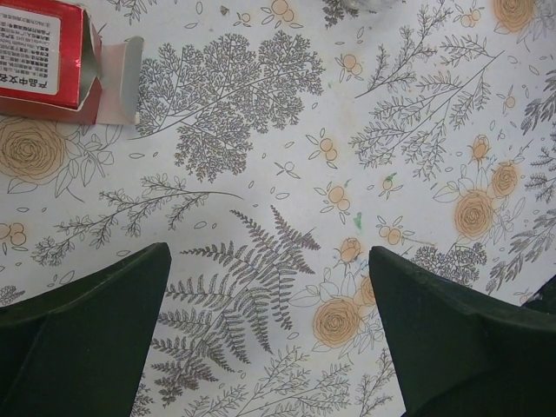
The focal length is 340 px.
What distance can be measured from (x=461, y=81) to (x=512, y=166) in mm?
89

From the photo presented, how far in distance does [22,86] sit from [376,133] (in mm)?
216

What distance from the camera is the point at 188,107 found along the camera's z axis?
0.709 ft

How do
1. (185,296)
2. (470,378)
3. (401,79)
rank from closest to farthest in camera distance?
1. (470,378)
2. (185,296)
3. (401,79)

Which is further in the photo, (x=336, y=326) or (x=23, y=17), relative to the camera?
(x=336, y=326)

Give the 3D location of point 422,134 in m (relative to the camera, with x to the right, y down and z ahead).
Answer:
(0.117, -0.060, 0.262)

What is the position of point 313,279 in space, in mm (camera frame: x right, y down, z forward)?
(31, 50, 253)

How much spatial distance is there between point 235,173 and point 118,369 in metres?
0.15

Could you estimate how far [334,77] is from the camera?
0.781 feet

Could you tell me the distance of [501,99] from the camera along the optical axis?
10.89 inches

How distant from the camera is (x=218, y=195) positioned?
8.96 inches

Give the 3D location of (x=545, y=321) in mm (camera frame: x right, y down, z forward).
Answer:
(53, 21, 66)

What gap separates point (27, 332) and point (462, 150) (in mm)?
299

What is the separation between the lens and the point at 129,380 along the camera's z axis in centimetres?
10.7

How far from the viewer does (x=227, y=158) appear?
0.23 m

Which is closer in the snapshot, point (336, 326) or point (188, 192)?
point (188, 192)

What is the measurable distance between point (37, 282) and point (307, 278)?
17.6 cm

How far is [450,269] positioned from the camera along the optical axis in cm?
28.5

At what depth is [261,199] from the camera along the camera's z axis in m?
0.23

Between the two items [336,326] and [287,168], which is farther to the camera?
[336,326]

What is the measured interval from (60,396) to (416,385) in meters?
0.10

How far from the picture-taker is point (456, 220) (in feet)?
0.92

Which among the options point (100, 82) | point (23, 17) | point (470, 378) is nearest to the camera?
point (470, 378)
